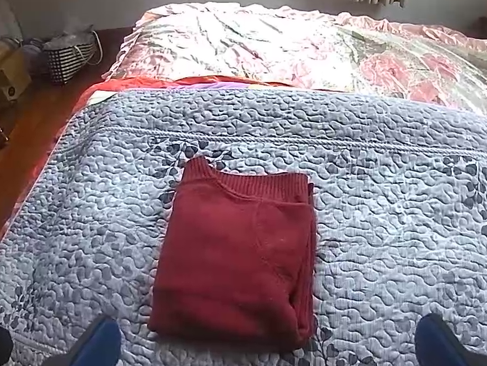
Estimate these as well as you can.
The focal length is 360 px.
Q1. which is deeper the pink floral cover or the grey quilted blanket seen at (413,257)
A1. The pink floral cover.

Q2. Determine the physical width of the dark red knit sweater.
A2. 9.2 inches.

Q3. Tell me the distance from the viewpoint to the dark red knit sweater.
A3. 20.3 inches.

